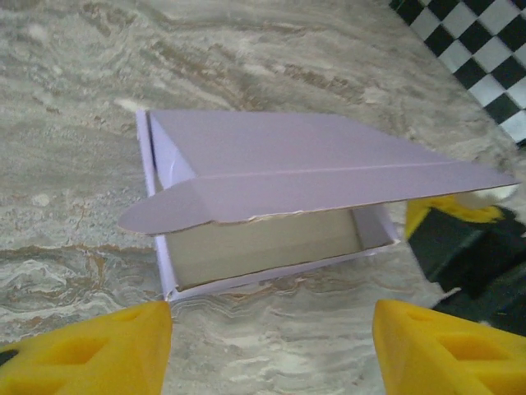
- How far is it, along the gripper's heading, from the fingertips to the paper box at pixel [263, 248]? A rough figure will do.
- 17 centimeters
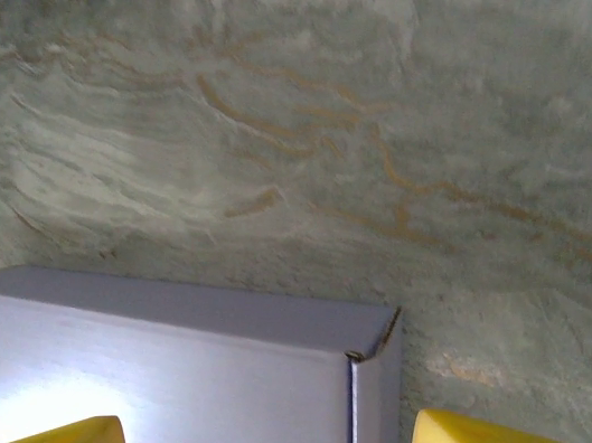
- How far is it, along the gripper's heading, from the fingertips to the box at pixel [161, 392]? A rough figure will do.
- 4 centimeters
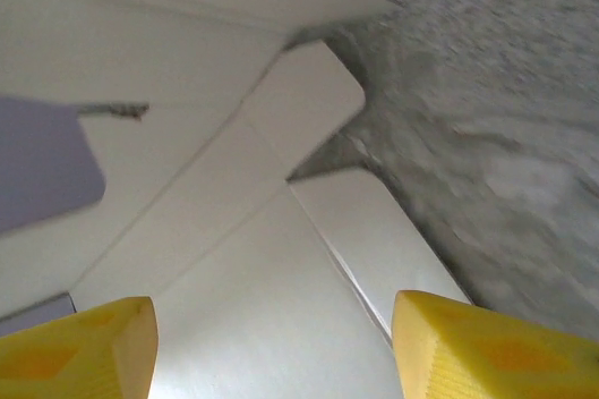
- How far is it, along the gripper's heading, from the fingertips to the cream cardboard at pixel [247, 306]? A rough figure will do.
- 9 centimeters
